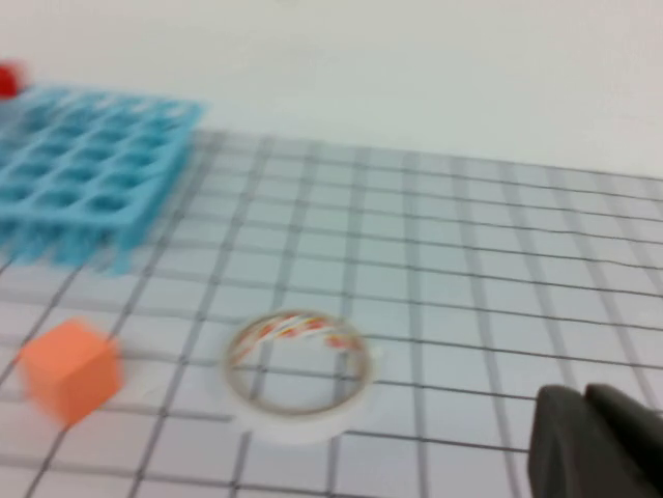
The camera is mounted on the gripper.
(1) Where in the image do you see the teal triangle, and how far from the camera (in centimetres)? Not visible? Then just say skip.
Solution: skip
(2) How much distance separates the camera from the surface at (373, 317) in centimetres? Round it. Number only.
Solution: 43
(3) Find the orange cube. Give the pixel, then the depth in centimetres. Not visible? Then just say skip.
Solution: (68, 367), 32 cm
